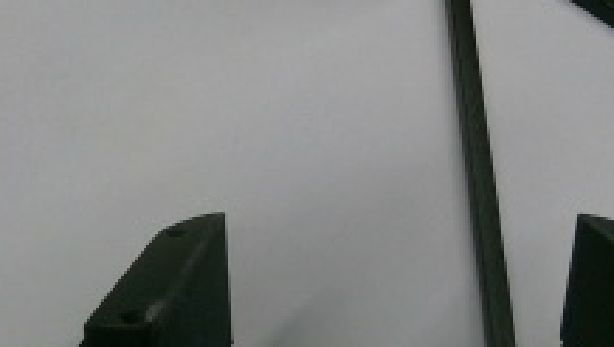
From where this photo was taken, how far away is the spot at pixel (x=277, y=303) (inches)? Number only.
4.8
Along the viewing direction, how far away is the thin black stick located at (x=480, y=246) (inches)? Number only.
5.0
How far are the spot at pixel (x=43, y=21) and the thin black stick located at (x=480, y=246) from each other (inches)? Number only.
4.7
